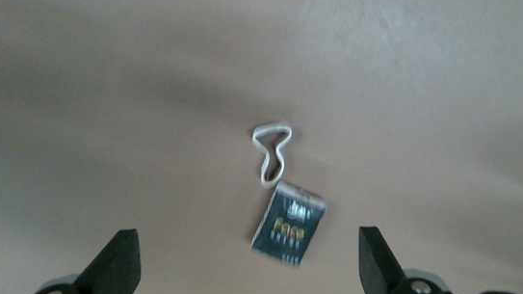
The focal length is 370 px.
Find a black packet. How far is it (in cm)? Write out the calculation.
Location: (287, 227)
Opposite edges: (274, 256), (304, 189)
Size in pixels = √((304 - 274)² + (256 - 189)²) = 73 px
Real size ≈ 7.8 cm
Depth = focal length × real size / size in pixels = 370 × 7.8 / 73 = 39.5 cm
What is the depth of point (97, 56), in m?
0.355
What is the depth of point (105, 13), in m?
0.347
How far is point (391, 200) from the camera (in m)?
0.377
